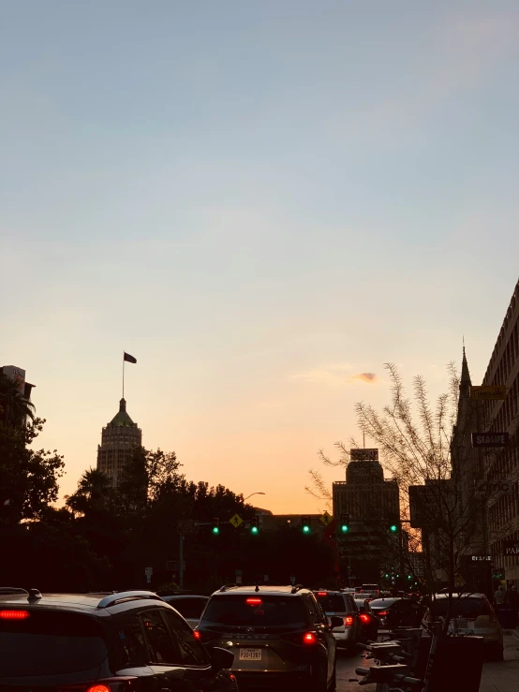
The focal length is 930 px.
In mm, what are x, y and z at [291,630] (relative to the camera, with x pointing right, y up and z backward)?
(403, -3553, -11633)

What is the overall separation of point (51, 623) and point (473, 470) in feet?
42.8

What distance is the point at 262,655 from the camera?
11.5m

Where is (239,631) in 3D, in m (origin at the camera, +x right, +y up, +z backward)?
(-0.25, -3.58, -11.70)

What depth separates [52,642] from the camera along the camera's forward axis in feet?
17.9

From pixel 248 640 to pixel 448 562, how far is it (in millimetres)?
6008

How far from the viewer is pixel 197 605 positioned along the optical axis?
70.7ft

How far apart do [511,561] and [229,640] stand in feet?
200

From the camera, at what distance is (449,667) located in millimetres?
9406

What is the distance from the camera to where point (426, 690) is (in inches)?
371

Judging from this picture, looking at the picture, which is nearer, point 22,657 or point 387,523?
point 22,657

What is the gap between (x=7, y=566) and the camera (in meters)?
46.0

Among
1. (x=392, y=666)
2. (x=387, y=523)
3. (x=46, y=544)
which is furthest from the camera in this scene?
(x=46, y=544)

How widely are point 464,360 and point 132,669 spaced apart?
16034mm

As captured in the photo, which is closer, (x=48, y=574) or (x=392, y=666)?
(x=392, y=666)

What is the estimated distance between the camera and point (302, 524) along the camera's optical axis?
50.3m

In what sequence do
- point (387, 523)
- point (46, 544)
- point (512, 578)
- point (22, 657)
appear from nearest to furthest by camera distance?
point (22, 657) → point (387, 523) → point (46, 544) → point (512, 578)

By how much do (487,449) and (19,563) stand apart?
33628 mm

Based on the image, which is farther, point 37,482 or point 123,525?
point 123,525

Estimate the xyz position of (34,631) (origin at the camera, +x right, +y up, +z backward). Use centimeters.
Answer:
(-133, -169, -551)

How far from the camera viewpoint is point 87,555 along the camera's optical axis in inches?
1916

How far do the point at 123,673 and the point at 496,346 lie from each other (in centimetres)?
6964

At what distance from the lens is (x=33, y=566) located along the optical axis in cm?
4650
